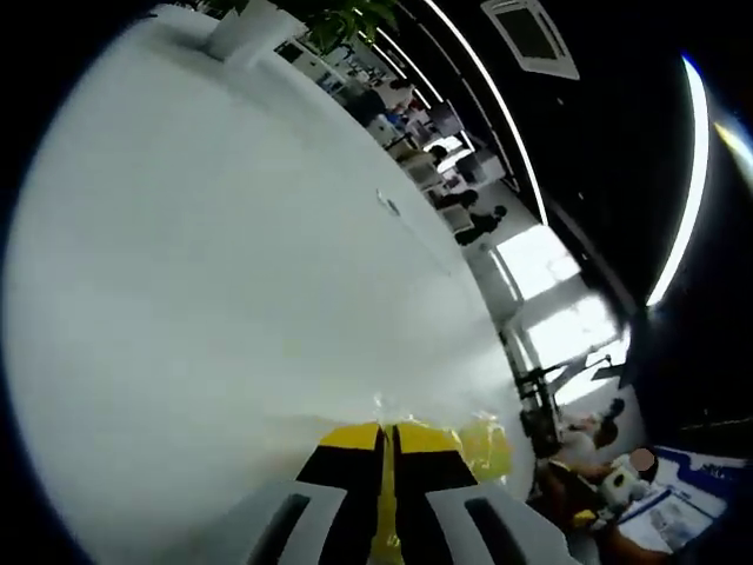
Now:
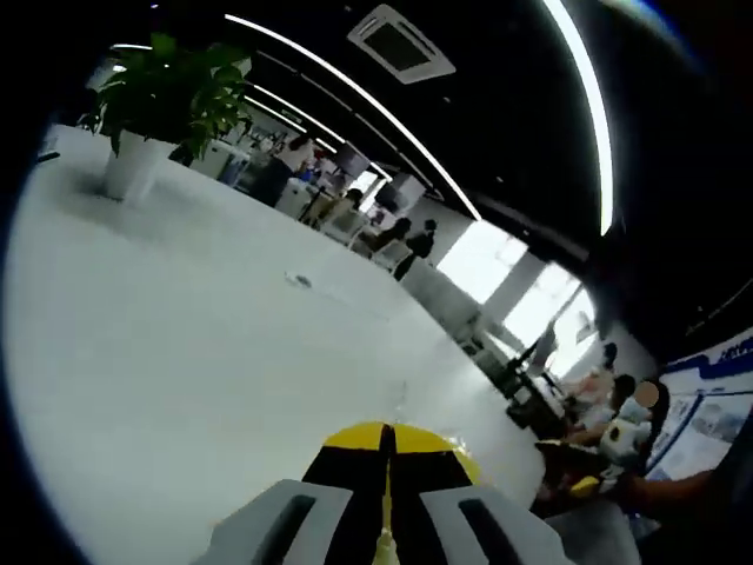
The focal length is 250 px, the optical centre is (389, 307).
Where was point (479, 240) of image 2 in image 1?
[537, 243]
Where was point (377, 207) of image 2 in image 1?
[454, 172]
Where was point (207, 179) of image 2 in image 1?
[308, 80]
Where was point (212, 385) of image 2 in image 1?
[288, 267]
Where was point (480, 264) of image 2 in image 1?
[530, 266]
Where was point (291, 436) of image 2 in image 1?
[362, 360]
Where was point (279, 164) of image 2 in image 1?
[375, 96]
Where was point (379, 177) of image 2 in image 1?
[463, 145]
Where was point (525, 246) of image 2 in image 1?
[578, 268]
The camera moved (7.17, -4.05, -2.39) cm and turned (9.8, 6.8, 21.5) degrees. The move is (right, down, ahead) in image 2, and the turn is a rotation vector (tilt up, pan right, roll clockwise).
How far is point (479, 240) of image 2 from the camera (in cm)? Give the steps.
Same point in image 1: (537, 243)
Lens distortion: too large to triangulate
Depth ~ 533.9 cm
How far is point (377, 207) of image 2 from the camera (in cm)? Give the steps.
Same point in image 1: (454, 172)
Lens distortion: too large to triangulate
Depth ~ 369.0 cm
